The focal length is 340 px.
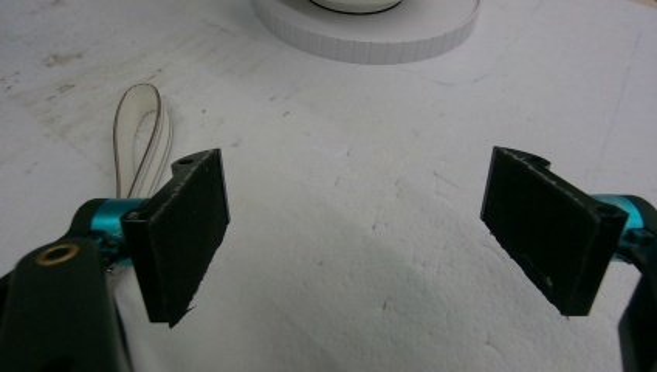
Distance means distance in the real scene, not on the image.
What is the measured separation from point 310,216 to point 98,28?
0.20 m

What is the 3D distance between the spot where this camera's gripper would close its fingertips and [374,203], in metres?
0.04

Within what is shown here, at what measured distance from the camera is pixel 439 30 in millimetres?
213

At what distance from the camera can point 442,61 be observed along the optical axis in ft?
0.70

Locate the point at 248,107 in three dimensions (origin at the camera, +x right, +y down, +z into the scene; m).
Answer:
(-0.043, -0.042, 0.183)

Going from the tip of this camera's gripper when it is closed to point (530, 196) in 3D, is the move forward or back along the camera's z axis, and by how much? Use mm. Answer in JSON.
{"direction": "back", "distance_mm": 29}

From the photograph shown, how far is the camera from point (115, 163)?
0.487 feet

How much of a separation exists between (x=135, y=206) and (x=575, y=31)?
0.30 metres

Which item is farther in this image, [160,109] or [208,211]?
[160,109]

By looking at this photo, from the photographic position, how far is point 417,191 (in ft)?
0.50

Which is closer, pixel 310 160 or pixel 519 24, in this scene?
pixel 310 160

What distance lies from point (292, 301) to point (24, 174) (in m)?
0.14

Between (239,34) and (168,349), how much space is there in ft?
0.63

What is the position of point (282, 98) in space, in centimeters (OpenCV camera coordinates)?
(-2.5, -4.9, 18.8)

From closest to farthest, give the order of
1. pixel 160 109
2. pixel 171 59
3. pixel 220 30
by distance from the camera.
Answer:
pixel 160 109 → pixel 171 59 → pixel 220 30

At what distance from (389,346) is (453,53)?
0.614 ft

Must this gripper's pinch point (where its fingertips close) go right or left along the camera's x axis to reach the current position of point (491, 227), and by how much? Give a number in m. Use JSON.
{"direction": "right", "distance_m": 0.040}

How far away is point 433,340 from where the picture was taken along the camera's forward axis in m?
0.12

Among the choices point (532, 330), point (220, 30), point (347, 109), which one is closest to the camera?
point (532, 330)

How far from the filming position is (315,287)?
127 mm

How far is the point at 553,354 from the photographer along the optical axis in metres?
0.12

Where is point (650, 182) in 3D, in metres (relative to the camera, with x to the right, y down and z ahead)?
(0.153, -0.002, 0.159)

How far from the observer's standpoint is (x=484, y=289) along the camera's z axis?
12.7 centimetres

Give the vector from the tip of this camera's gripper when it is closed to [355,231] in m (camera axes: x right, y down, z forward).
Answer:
(0.003, 0.013, 0.028)

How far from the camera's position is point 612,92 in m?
0.20

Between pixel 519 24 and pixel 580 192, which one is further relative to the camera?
pixel 519 24

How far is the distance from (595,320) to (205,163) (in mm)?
145
